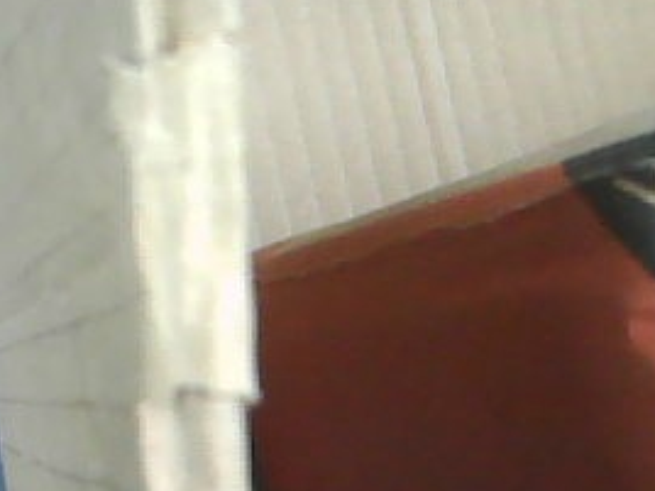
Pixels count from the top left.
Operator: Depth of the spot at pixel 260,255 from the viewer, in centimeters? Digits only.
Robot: 22.9
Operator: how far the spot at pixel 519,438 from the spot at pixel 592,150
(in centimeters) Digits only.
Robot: 4.1
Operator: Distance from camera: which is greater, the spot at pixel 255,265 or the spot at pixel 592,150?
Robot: spot at pixel 255,265
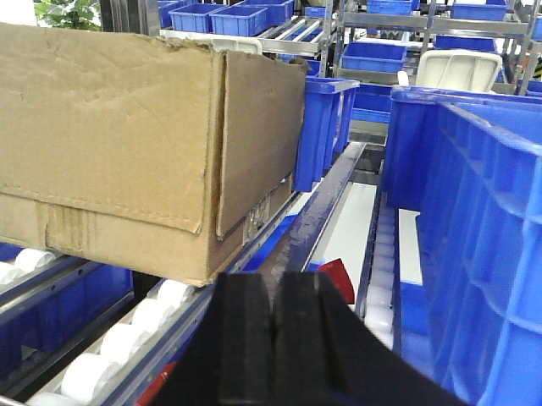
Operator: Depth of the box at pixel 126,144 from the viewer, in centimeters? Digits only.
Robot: 33.1
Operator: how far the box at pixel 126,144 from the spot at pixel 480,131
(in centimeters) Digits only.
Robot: 25.6
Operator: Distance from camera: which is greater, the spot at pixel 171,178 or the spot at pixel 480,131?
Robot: spot at pixel 171,178
